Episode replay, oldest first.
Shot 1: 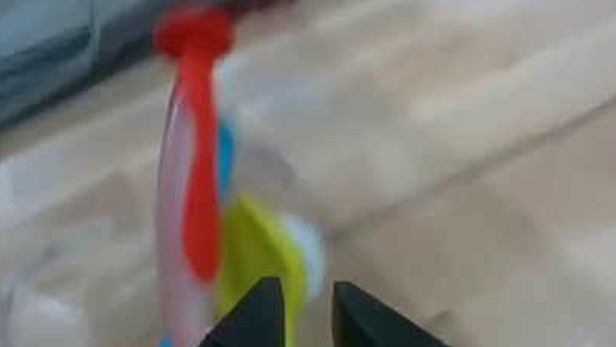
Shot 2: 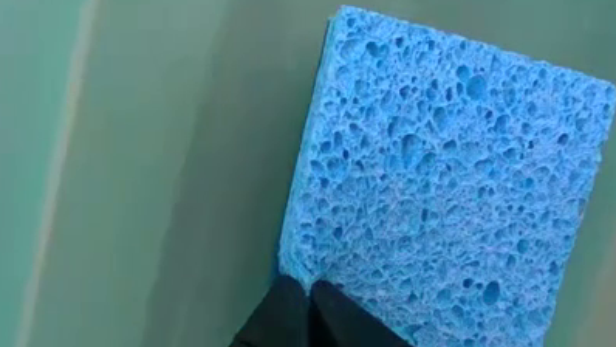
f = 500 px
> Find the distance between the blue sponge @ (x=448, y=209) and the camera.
Approximately 10.8 centimeters
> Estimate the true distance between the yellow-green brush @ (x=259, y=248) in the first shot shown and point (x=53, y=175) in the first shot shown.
Approximately 11.9 centimeters
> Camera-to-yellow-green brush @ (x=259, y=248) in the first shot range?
Approximately 14.9 centimeters
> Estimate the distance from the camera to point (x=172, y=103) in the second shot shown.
Approximately 11.4 centimeters
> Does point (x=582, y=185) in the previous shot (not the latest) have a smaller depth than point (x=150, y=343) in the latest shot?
No
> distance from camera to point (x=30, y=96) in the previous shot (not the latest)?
Approximately 23.6 centimeters
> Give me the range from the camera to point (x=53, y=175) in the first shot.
Approximately 21.3 centimeters
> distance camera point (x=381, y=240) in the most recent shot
Approximately 10.5 centimeters
